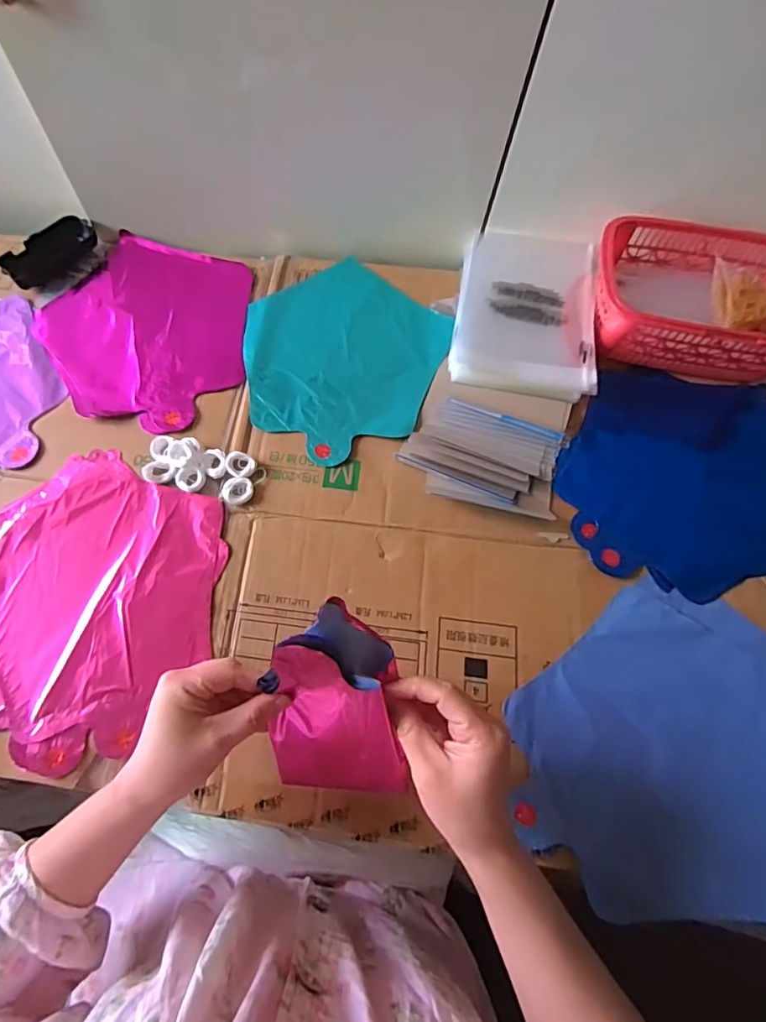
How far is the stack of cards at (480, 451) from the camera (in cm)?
47.8
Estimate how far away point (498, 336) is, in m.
0.525
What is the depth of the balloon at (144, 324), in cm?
56.5
